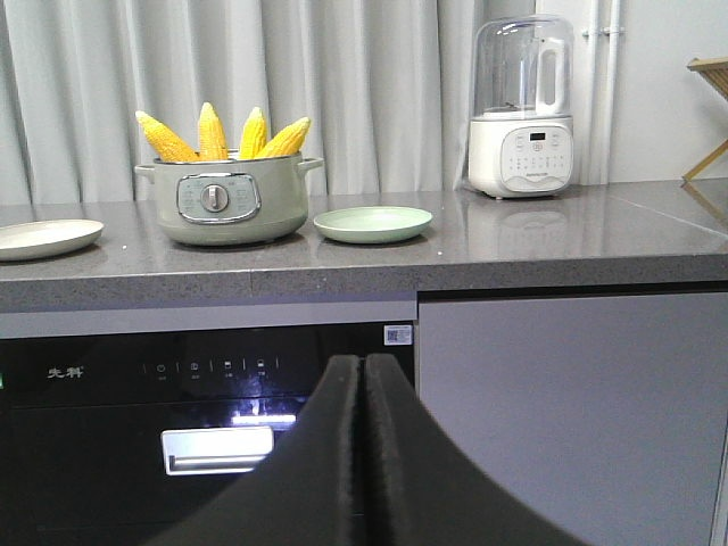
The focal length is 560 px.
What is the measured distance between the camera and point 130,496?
861mm

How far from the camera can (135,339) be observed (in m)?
0.80

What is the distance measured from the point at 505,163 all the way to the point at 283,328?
0.61m

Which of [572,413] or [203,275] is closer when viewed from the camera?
[203,275]

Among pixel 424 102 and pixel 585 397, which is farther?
pixel 424 102

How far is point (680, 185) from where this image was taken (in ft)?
4.22

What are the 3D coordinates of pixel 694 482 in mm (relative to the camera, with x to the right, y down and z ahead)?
(499, 351, 869)

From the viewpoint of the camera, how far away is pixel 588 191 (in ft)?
4.16

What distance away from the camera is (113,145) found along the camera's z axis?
134.0 centimetres

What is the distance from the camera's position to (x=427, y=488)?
71 mm

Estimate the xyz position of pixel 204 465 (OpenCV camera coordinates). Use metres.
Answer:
(-0.247, 0.319, 0.851)

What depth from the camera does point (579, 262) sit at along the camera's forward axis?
76.7cm

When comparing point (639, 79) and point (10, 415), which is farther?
point (639, 79)

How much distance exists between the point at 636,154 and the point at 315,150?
0.77 m

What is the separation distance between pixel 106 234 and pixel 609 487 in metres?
0.93

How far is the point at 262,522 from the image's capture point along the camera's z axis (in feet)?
0.20

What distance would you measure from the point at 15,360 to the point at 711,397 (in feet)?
3.29

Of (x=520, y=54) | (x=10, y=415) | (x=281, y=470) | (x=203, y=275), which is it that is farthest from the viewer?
(x=520, y=54)

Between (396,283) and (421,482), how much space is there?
0.70 metres

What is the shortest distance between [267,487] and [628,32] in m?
1.46

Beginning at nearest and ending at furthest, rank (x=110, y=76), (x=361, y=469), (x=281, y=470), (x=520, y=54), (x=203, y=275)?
(x=281, y=470), (x=361, y=469), (x=203, y=275), (x=520, y=54), (x=110, y=76)

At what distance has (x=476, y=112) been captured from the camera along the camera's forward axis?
129.5 cm

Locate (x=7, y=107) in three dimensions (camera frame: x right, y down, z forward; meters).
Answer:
(-0.840, -0.342, 1.314)
